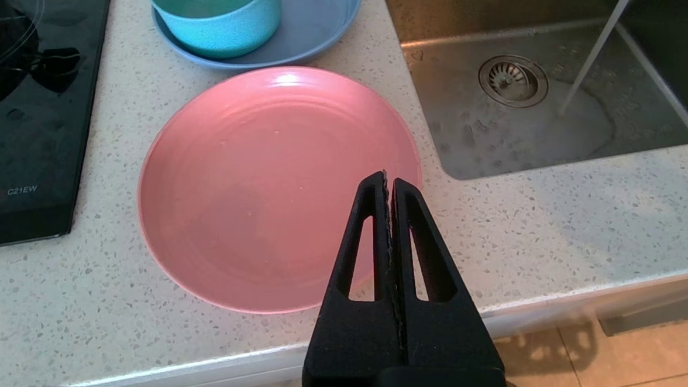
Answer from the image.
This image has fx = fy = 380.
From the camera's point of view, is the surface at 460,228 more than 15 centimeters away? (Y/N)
Y
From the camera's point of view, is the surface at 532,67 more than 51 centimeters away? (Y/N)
Y
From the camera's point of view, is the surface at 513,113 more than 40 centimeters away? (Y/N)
Y
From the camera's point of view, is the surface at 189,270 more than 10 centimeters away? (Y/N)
Y
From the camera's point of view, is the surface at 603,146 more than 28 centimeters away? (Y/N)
Y
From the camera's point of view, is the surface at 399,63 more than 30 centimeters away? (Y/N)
Y
